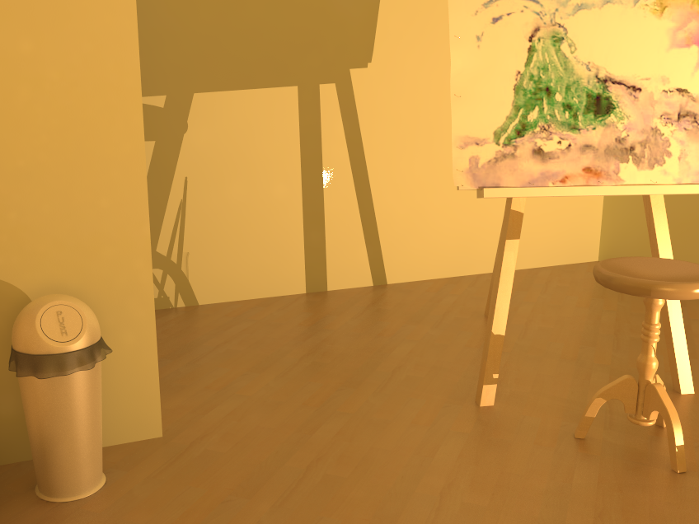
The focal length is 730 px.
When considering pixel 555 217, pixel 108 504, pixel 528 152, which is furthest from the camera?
pixel 555 217

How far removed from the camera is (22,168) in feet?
6.38

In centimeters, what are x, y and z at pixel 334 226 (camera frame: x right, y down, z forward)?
(-8, -19, 389)

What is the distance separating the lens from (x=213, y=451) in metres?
2.17

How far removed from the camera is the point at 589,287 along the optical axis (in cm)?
406

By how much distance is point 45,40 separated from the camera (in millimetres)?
1907

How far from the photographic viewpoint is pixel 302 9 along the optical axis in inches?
141

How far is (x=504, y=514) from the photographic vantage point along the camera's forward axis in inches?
73.2

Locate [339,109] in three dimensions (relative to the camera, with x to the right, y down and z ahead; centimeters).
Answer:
(-5, -78, 377)

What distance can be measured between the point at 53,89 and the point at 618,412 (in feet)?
6.62

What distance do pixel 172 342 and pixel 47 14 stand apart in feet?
5.18

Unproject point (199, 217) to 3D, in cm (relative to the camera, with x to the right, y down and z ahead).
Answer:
(-74, -22, 359)

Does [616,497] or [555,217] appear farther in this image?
[555,217]

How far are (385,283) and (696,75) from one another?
6.57 feet

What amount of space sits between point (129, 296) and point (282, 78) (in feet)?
5.96

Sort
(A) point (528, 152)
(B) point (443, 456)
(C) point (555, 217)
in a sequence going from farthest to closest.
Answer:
(C) point (555, 217) → (A) point (528, 152) → (B) point (443, 456)

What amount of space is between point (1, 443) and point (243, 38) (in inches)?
86.2

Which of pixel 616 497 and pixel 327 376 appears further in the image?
pixel 327 376

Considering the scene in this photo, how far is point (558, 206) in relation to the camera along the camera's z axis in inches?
176

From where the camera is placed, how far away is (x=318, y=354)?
2989 millimetres

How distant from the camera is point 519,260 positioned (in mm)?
4444

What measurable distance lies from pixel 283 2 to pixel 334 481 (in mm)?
2426

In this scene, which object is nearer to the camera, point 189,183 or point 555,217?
point 189,183
